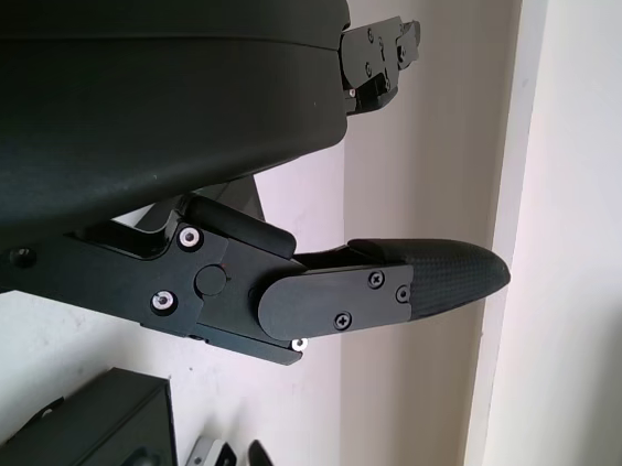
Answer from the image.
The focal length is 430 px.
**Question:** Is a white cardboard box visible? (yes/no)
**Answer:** No

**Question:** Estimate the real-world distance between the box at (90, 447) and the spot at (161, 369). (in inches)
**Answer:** 3.5 inches

